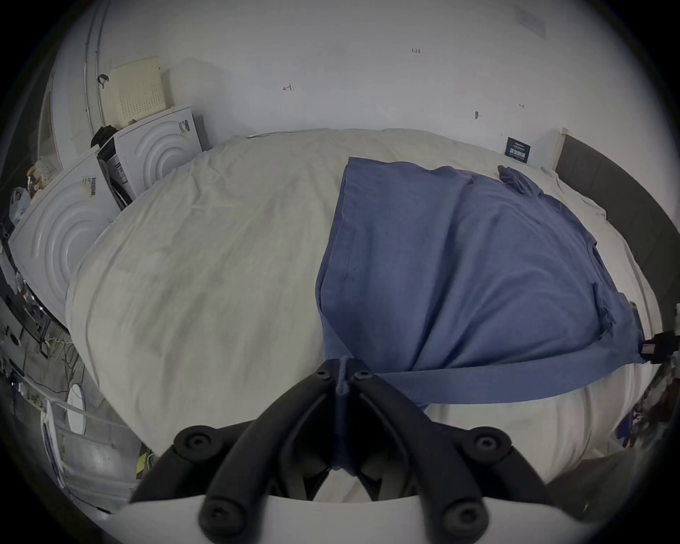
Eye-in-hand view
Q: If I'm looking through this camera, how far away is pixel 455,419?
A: Roughly 11.5 centimeters
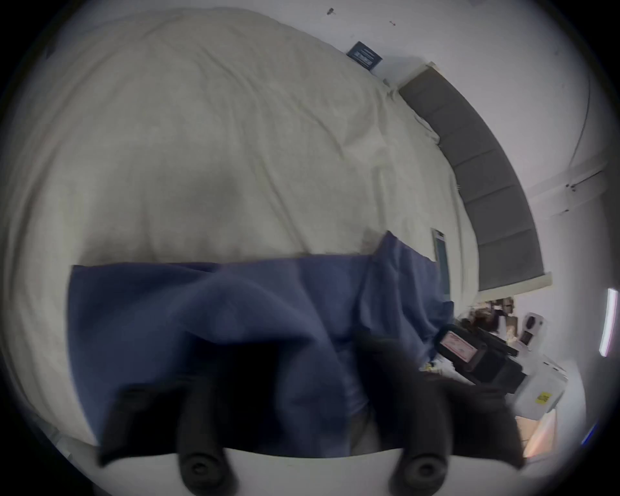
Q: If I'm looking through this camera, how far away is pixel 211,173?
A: Roughly 12.3 centimeters
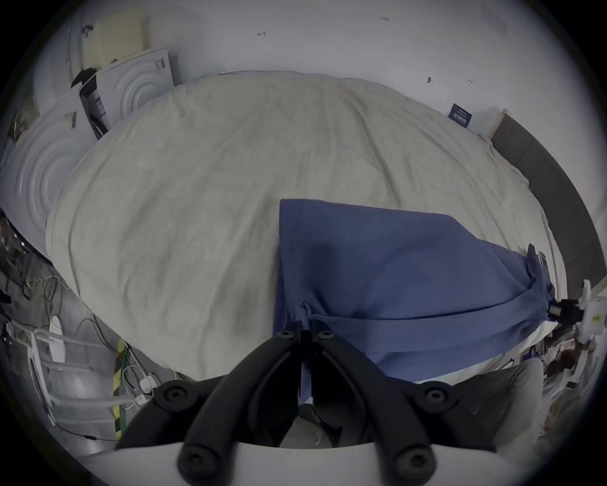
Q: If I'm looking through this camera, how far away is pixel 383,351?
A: Roughly 12.3 centimeters
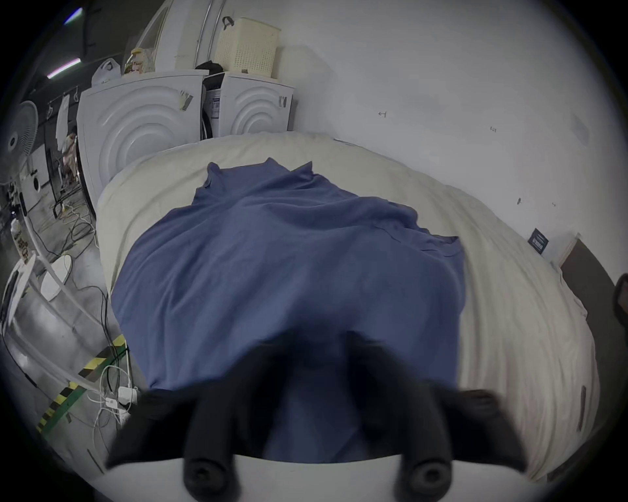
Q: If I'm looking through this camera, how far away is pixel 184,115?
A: Roughly 51.6 centimeters
